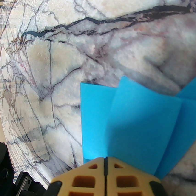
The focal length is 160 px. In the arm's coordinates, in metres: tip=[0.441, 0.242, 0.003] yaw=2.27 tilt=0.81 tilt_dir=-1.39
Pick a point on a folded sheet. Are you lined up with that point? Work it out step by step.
Folded sheet: at (144, 123)
Spot straight below the gripper: (113, 160)
Gap right in the image ~ 0.022 m
Gap up in the image ~ 0.032 m
Image right, in the arm's axes = (cos(yaw), sin(yaw)) = (cos(2.27), sin(2.27)) = (-0.644, 0.765)
Image up, in the arm's axes = (-sin(yaw), cos(yaw)) = (-0.765, -0.644)
Move = gap right * image right + gap up * image up = 0.022 * (-0.644, 0.765) + 0.032 * (-0.765, -0.644) = (-0.039, -0.004) m
New position = tip + move = (0.441, 0.242) + (-0.039, -0.004) = (0.402, 0.238) m
Length of the move = sqrt((-0.039)**2 + (-0.004)**2) = 0.039 m
Lined up (within 0.02 m)? 0.039 >= 0.02, so no
